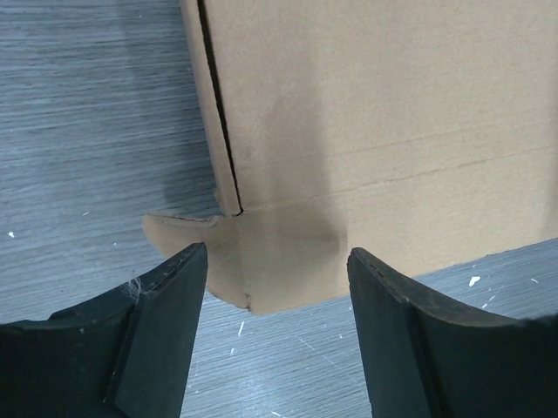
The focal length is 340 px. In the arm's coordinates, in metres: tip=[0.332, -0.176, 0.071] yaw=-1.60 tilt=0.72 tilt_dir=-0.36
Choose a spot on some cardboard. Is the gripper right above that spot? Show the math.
Cardboard: pixel (386, 126)
Where the gripper would land: (274, 249)
Gap right in the image ≈ 0.046 m
Gap up in the image ≈ 0.053 m
Image right, in the arm's axes = (cos(yaw), sin(yaw)) = (cos(-1.60), sin(-1.60)) = (-0.029, -1.000)
Image up, in the arm's axes = (-sin(yaw), cos(yaw)) = (1.000, -0.029)
Move = gap right · image right + gap up · image up = 0.046 · (-0.029, -1.000) + 0.053 · (1.000, -0.029) = (0.052, -0.048) m
New position = tip + move = (0.332, -0.176) + (0.052, -0.048) = (0.384, -0.224) m
Length of the move = √(0.052² + (-0.048)²) = 0.071 m
Lined up (within 0.02 m)? 0.071 ≥ 0.02, so no
